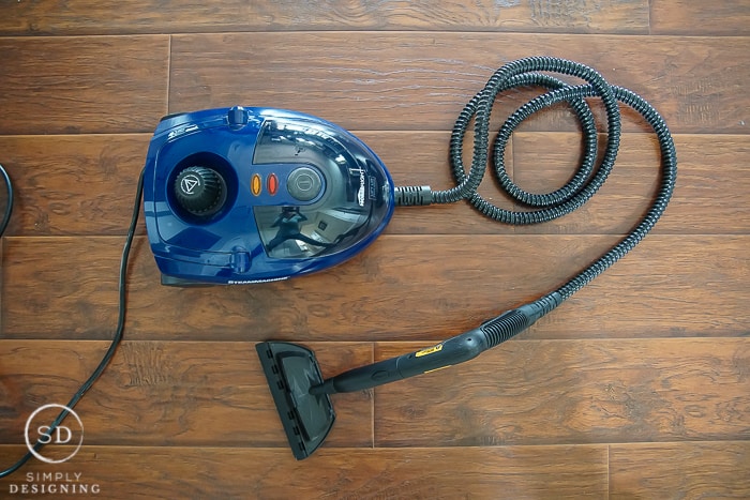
**Question:** Hey, how wide's the round control dial at x=200, y=191 in millimeters?
**Answer:** 59 mm.

**Question:** What would the black cleaning nozzle at x=315, y=390 measure tip to tip in millimeters?
**Answer:** 379 mm.

